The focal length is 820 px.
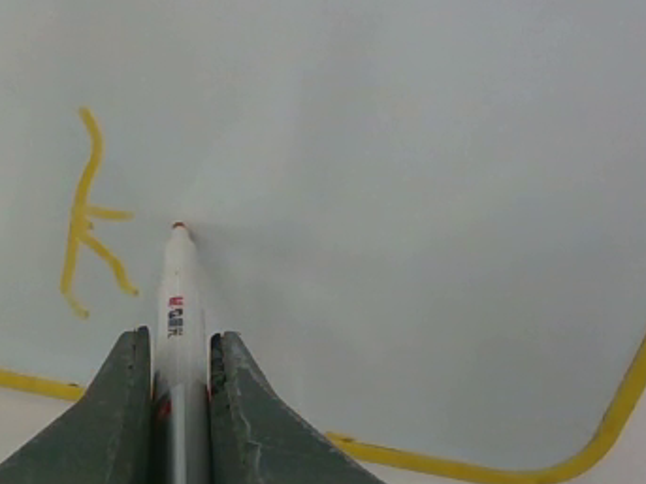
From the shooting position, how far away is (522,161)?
0.208 meters

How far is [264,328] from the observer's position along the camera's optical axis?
9.06 inches

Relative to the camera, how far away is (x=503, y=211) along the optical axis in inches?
8.42

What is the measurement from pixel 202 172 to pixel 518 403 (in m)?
0.111

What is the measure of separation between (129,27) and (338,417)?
12.6cm

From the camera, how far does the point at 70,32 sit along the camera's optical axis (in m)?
0.192

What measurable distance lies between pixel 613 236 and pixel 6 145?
15.7 centimetres

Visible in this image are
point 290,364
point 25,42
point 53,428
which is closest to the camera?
point 53,428

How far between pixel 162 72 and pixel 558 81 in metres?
0.093

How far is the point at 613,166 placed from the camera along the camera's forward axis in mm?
209

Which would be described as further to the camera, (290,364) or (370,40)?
(290,364)

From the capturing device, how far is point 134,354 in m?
0.125

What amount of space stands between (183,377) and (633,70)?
129 mm

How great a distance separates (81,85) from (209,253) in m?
0.056

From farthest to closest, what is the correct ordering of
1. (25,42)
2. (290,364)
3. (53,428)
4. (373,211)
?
1. (290,364)
2. (373,211)
3. (25,42)
4. (53,428)

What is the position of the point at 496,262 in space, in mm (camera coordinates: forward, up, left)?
(221, -5, -44)

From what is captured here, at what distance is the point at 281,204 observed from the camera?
21.3cm

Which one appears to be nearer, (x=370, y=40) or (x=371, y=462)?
(x=370, y=40)

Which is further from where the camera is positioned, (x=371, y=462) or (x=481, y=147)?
(x=371, y=462)

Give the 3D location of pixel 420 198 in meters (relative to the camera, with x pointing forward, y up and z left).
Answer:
(0.212, 0.011, -0.024)

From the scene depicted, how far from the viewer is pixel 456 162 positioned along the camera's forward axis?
20.8 centimetres

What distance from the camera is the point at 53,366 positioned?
237 mm

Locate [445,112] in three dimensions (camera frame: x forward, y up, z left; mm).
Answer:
(202, 31, -28)
